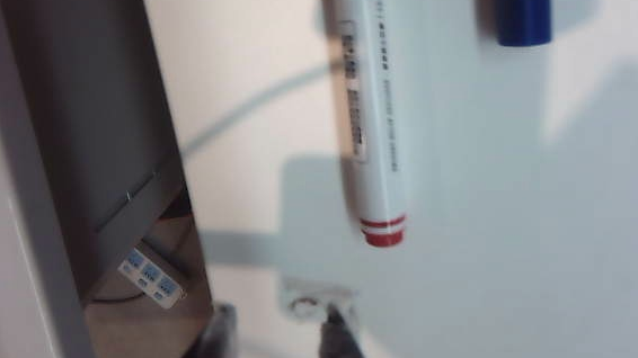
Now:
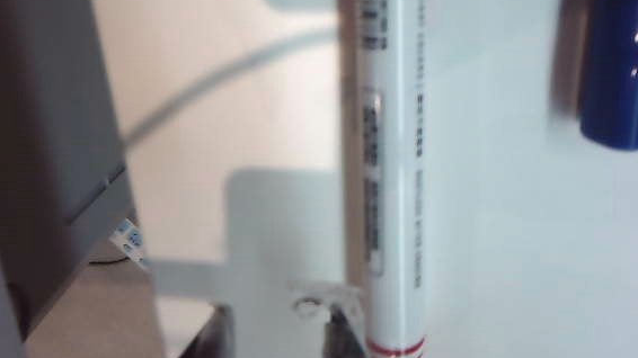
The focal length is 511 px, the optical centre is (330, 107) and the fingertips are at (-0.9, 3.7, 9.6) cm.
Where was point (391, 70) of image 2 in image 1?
[358, 5]
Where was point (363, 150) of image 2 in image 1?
[345, 68]
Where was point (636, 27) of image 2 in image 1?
out of view
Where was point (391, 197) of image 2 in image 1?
[368, 100]
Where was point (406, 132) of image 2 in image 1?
[374, 51]
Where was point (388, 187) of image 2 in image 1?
[365, 93]
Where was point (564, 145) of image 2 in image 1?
[489, 60]
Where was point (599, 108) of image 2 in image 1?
[506, 21]
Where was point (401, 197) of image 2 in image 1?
[375, 100]
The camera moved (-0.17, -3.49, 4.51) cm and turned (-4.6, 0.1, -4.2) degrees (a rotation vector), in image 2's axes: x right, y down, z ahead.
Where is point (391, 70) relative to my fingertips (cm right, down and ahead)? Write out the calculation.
Same point in image 1: (358, 5)
Lens distortion: small
With the camera's turn undone = (358, 5) rotated by (4.6, -0.1, 4.2) degrees = (367, -36)
Parallax in y = -36 − 70 = -106 px
Pixels from centre = -36 − 107 = -143 px
Depth = (focal length × move down − pixels from centre × move ahead) / parallax = (511 × (-3.49) − (-143) × 4.51) / (-106) = (-1783.39 − (-644.93)) / (-106) = -1138.46 / (-106) = 10.7 cm
Right of the camera = (x − centre x) × depth / focal length = (391 − 330) × 10.7 / 511 = 1.3 cm
Down from the camera = (y − centre y) × depth / focal length = (70 − 107) × 10.7 / 511 = -0.8 cm
Offset = (right, down, depth) − fingertips = (1.3, -0.8, 10.7) − (-0.9, 3.7, 9.6) = (2.2, -4.5, 1.1) cm
Between the fingers? no
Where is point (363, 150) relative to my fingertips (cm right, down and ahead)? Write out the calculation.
Same point in image 1: (345, 68)
Lens distortion: small
With the camera's turn undone = (345, 68) rotated by (4.6, -0.1, 4.2) degrees = (349, 28)
Parallax in y = 28 − 150 = -122 px
Pixels from centre = 28 − 107 = -79 px
Depth = (focal length × move down − pixels from centre × move ahead) / parallax = (511 × (-3.49) − (-79) × 4.51) / (-122) = (-1783.39 − (-356.29)) / (-122) = -1427.1 / (-122) = 11.7 cm
Right of the camera = (x − centre x) × depth / focal length = (363 − 330) × 11.7 / 511 = 0.8 cm
Down from the camera = (y − centre y) × depth / focal length = (150 − 107) × 11.7 / 511 = 1.0 cm
Offset = (right, down, depth) − fingertips = (0.8, 1.0, 11.7) − (-0.9, 3.7, 9.6) = (1.7, -2.7, 2.1) cm
Between the fingers? no
